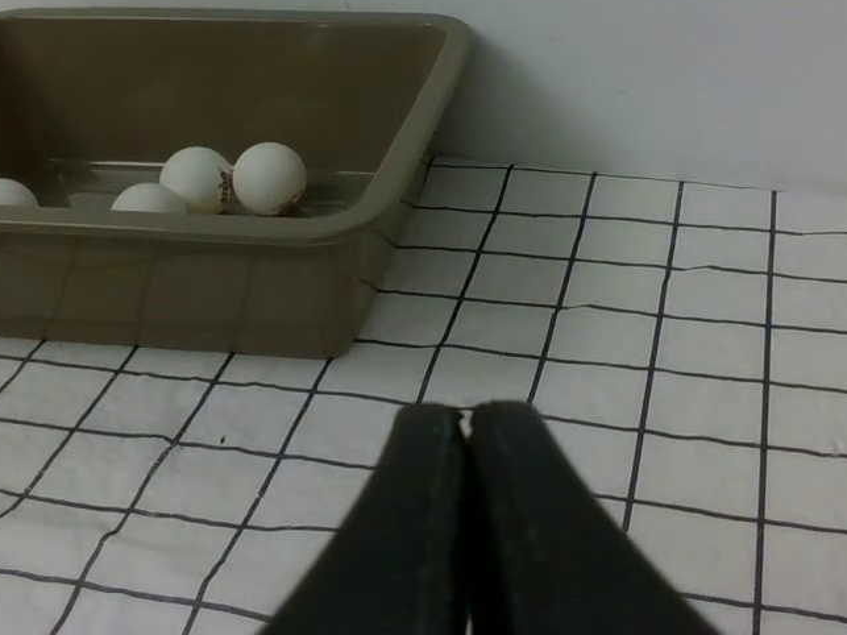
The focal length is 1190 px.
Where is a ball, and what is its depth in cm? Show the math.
Pixel: (270, 175)
Edge pixels: (232, 179), (306, 179)
Size in the image = 306 - 232 = 74 px
Actual size ≈ 3.9 cm
Depth = focal length * actual size / size in the image = 1190 * 3.9 / 74 = 62.7 cm
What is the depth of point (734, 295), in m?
0.56
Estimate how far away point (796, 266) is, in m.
0.58
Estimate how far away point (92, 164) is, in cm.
72.9
